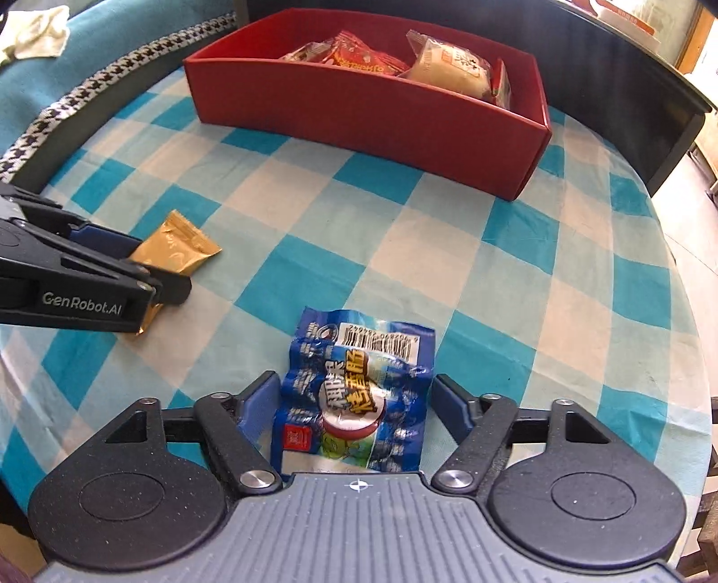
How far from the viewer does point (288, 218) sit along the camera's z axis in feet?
0.671

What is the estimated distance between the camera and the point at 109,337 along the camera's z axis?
163mm

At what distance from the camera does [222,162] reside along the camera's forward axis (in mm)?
228

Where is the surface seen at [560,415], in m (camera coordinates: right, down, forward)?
(0.056, 0.031, 0.077)

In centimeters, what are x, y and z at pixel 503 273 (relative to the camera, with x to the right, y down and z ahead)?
(8.9, -1.8, 19.3)

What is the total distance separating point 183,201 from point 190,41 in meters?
0.317

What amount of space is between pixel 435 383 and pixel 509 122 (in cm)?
15.9

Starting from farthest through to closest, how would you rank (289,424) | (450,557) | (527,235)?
(527,235) > (289,424) > (450,557)

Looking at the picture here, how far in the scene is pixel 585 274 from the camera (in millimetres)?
196

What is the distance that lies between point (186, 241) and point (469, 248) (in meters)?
0.174

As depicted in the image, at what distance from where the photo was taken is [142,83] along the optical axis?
281mm

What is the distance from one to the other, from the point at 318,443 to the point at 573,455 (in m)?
0.096

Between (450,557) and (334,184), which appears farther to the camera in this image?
(334,184)

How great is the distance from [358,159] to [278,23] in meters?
0.227

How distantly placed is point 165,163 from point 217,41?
12.3 centimetres

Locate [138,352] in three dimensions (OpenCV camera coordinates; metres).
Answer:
(-0.126, 0.028, 0.161)

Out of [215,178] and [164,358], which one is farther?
[215,178]

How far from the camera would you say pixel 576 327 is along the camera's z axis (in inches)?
7.01

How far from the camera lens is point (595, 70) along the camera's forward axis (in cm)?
23.2

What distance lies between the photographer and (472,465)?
6.1 centimetres

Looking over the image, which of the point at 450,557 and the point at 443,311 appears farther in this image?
the point at 443,311

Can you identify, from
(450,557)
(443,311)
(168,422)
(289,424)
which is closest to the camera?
(450,557)

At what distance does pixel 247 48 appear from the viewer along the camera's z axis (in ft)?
0.826
